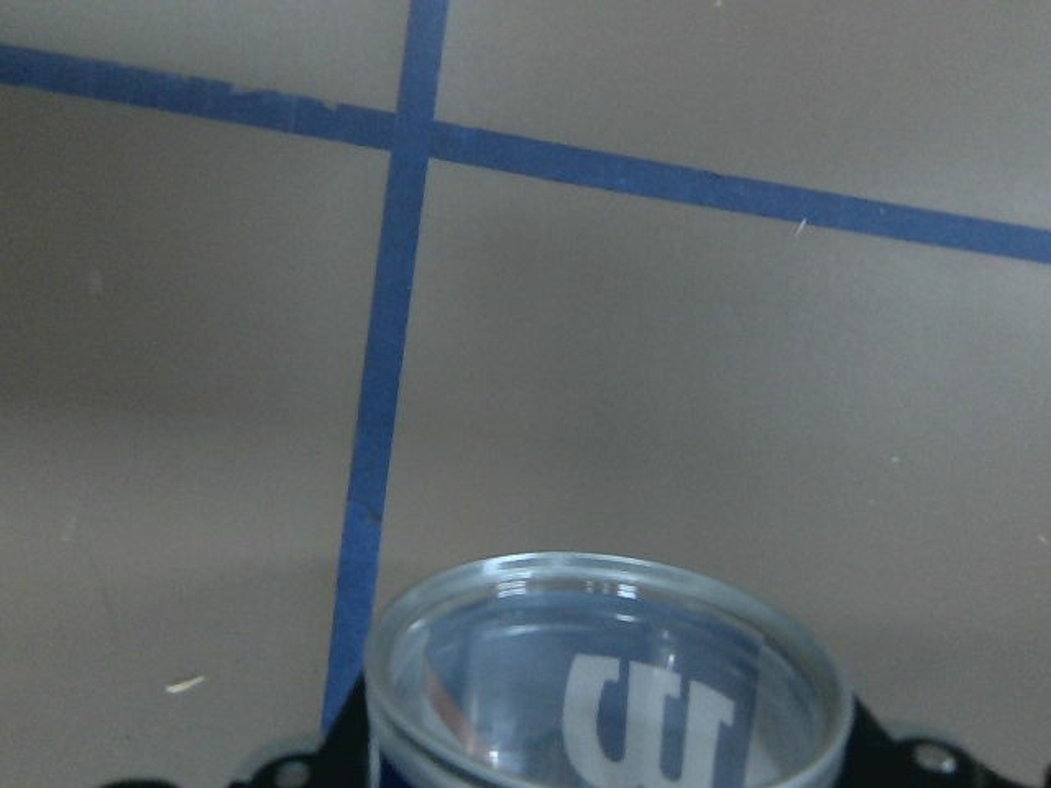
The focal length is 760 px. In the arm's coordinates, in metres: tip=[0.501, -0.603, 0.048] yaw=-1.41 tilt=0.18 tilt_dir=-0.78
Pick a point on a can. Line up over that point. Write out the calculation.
Can: at (534, 668)
Spot straight below the gripper: (561, 630)
Offset right in the image: about -0.008 m
Offset up in the image: about -0.009 m
Image right, in the arm's axes = (cos(yaw), sin(yaw)) = (cos(-1.41), sin(-1.41)) = (0.160, -0.987)
Image up, in the arm's axes = (-sin(yaw), cos(yaw)) = (0.987, 0.160)
Move = offset right * image right + offset up * image up = -0.008 * (0.160, -0.987) + (-0.009) * (0.987, 0.160) = (-0.010, 0.006) m
New position = tip + move = (0.501, -0.603) + (-0.010, 0.006) = (0.491, -0.597) m
Distance to move = sqrt((-0.010)^2 + 0.006^2) = 0.012 m
Already lined up (within 0.02 m)? 0.012 < 0.02, so yes
